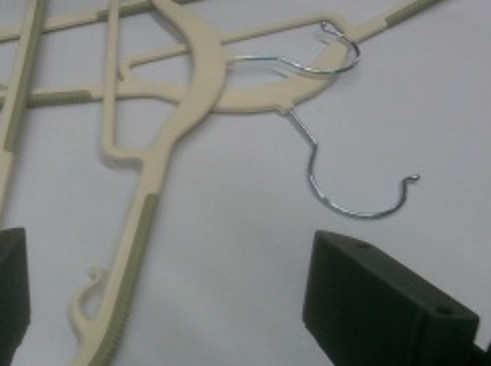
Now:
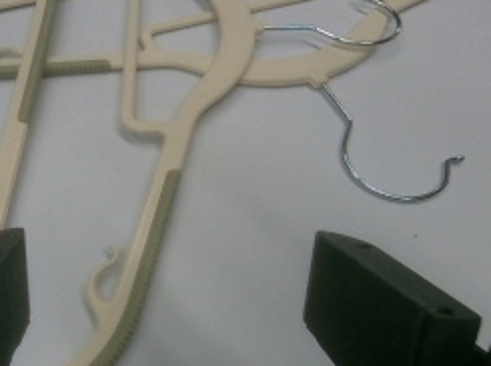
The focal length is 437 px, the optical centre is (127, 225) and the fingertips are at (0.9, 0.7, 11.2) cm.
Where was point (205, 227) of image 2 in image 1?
[183, 247]
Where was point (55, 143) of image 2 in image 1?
[39, 170]
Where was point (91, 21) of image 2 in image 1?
[72, 53]
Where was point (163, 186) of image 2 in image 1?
[142, 209]
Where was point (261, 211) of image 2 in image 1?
[236, 230]
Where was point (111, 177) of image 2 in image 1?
[93, 201]
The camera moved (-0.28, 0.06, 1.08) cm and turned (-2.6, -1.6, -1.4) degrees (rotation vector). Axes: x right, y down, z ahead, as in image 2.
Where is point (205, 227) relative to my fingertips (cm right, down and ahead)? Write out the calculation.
Same point in image 1: (183, 247)
Lens distortion: small
Without the rotation = (183, 247) rotated by (2.6, 1.6, 1.4) degrees = (195, 229)
Shift in x = 195 - 205 = -10 px
Pixels from centre = 195 - 127 = 68 px
Depth = (focal length · move right - pixels from centre · move ahead) / shift = (437 · (-0.28) - 68 · 1.08) / (-10) = (-122.36 - 73.44) / (-10) = -195.8 / (-10) = 19.6 cm
Right of the camera = (x - centre x) · depth / focal length = (205 - 127) · 19.6 / 437 = 3.5 cm
Down from the camera = (y - centre y) · depth / focal length = (227 - 225) · 19.6 / 437 = 0.1 cm
From the fingertips = (right, down, depth) - fingertips = (3.5, 0.1, 19.6) - (0.9, 0.7, 11.2) = (2.6, -0.6, 8.4) cm
If I closed now, would that point be between the fingertips? no
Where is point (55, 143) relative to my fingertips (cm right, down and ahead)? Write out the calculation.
Same point in image 1: (39, 170)
Lens distortion: small
Without the rotation = (39, 170) rotated by (2.6, 1.6, 1.4) degrees = (53, 148)
Shift in y = 148 - 143 = 5 px, too small to triangulate
Estimated depth ≈ 21.5 cm
Right of the camera = (x - centre x) · depth / focal length = (55 - 127) · 21.5 / 437 = -3.5 cm
Down from the camera = (y - centre y) · depth / focal length = (143 - 225) · 21.5 / 437 = -4.0 cm
From the fingertips = (right, down, depth) - fingertips = (-3.5, -4.0, 21.5) - (0.9, 0.7, 11.2) = (-4.4, -4.7, 10.3) cm
If I closed now, would that point be between the fingertips? no
